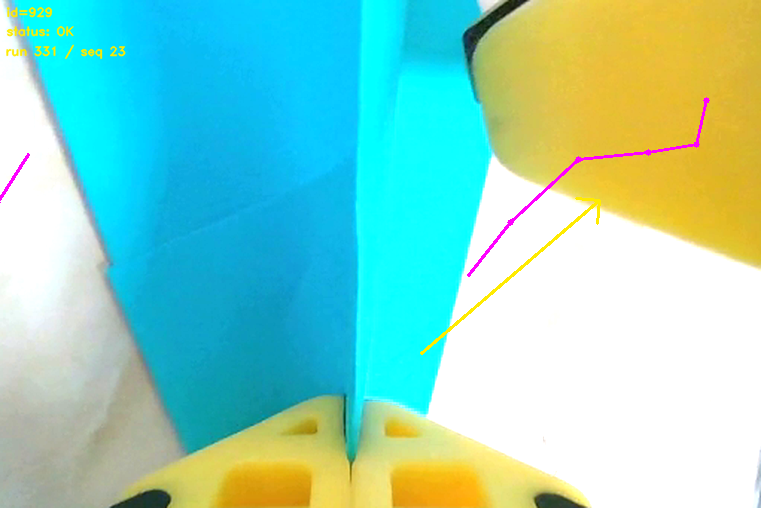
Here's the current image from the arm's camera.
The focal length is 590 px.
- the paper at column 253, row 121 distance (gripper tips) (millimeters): 53
